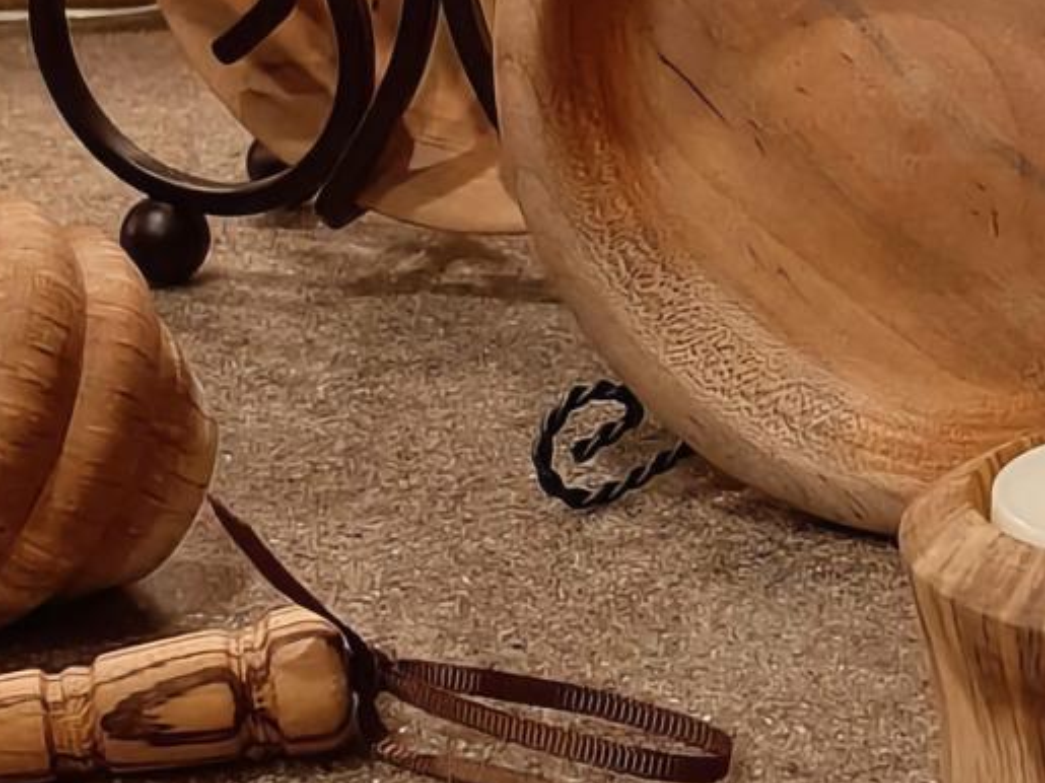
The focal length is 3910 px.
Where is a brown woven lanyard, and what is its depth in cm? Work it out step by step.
Location: (498, 706)
Endpoints: (214, 508), (713, 779)
Span in pixels = √((713 − 214)² + (779 − 508)²) = 568 px
Actual span ≈ 7.3 cm
Depth = focal length × actual span / span in pixels = 3910 × 7.3 / 568 = 50.3 cm
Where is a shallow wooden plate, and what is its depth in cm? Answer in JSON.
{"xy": [910, 76], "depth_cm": 54.6}
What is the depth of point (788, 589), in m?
0.544
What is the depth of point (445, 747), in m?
0.502
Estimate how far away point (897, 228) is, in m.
0.551
